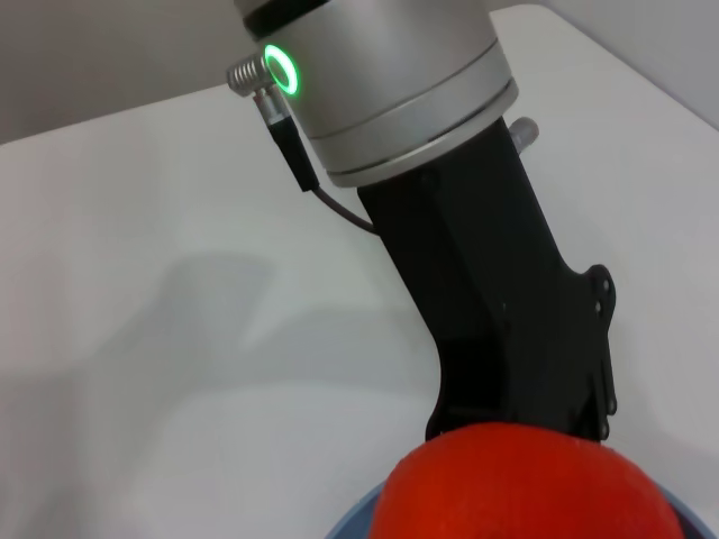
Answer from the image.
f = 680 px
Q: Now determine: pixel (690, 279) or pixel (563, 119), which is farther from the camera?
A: pixel (563, 119)
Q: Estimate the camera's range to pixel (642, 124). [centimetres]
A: 54.3
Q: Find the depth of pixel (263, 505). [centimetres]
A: 35.3
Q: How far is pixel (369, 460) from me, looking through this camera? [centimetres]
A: 36.3
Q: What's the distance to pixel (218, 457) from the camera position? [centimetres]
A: 37.6
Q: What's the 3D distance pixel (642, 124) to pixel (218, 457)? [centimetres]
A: 40.6
